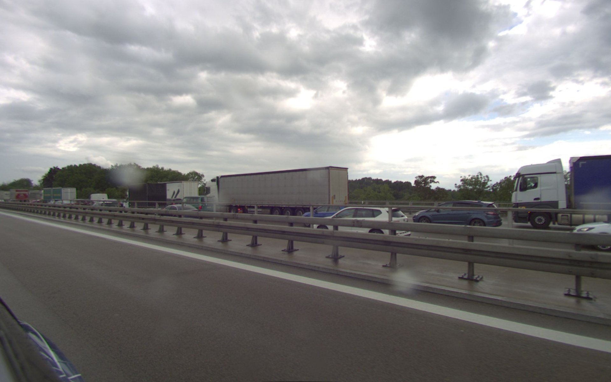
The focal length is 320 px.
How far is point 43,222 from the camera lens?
1946cm

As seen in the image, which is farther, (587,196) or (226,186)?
(226,186)

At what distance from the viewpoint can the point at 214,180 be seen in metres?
32.5

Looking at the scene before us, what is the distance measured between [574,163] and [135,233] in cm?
2222

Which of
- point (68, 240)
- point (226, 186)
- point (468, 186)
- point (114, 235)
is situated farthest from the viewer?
point (468, 186)

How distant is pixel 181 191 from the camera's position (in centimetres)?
4573

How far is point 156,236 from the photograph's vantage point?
37.3ft

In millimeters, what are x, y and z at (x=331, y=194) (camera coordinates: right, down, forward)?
(2177, 314, 22900)

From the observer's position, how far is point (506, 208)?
6.02 metres

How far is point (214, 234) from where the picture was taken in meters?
10.9

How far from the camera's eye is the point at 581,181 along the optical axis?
1735 centimetres

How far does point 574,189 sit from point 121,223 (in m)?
24.2

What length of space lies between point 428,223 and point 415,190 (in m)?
47.9

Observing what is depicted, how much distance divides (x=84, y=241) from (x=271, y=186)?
16963 mm

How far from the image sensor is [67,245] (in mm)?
9793

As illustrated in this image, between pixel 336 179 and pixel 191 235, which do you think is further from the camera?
pixel 336 179

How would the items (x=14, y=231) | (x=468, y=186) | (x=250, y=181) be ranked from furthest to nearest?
(x=468, y=186), (x=250, y=181), (x=14, y=231)

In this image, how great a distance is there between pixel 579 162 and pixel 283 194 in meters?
19.3

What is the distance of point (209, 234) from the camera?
10849mm

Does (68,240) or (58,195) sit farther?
(58,195)

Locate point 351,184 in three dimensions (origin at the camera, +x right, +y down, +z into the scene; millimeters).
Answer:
(3895, -428, 24601)

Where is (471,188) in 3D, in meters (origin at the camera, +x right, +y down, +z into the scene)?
(35.07, -0.25, 65.32)

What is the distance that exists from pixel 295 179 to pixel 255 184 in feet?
15.4
